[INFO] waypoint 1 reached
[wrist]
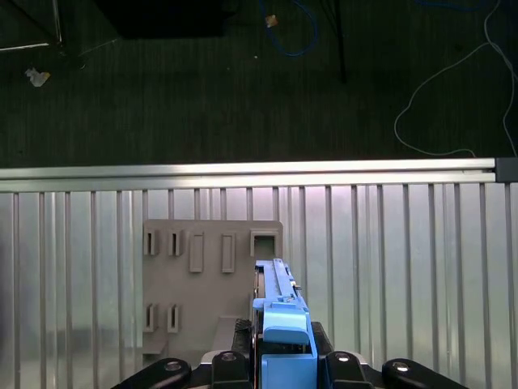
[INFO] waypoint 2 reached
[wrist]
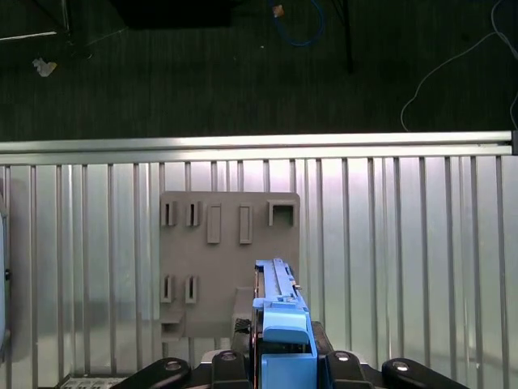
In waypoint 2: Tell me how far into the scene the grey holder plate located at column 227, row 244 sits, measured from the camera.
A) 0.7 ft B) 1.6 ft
B) 1.6 ft

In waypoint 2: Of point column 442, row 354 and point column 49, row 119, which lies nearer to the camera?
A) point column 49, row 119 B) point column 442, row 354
B) point column 442, row 354

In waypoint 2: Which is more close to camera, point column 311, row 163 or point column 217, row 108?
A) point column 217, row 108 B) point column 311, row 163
B) point column 311, row 163

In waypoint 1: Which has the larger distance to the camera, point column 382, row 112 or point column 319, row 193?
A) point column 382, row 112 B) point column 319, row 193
A) point column 382, row 112

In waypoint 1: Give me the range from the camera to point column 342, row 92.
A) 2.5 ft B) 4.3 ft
B) 4.3 ft

